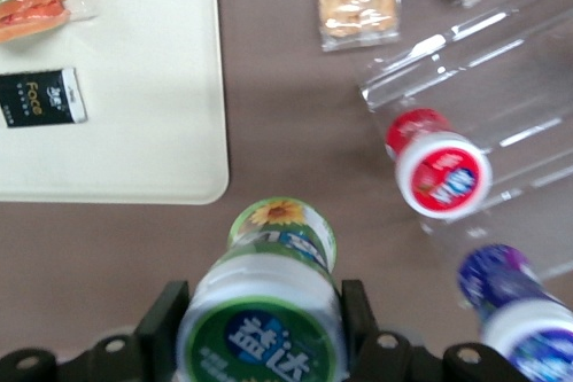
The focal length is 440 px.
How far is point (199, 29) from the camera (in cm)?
42.4
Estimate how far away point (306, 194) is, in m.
0.473
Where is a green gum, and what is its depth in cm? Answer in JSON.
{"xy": [263, 332], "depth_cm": 12.8}
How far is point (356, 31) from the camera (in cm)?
36.1
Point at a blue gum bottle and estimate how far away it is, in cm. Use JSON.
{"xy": [529, 321], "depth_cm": 24.0}
